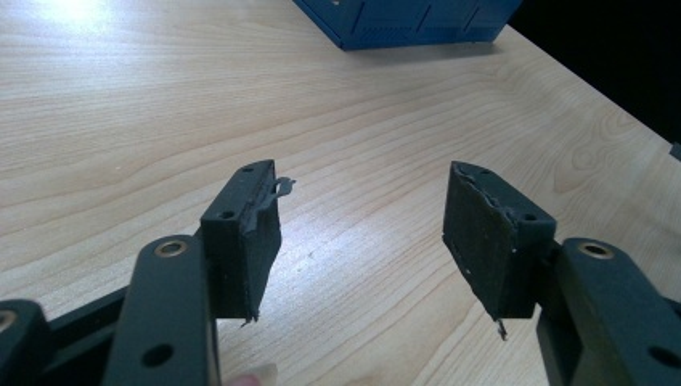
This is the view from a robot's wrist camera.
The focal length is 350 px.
depth to the surface at (x=23, y=179): 13.6 cm
which farther the surface at (x=281, y=251) or the surface at (x=333, y=166): The surface at (x=333, y=166)
the surface at (x=79, y=193) depth estimate: 14.0 cm
lens-to-surface at (x=526, y=222) distance: 7.4 cm
viewer distance to the surface at (x=352, y=118): 23.3 cm
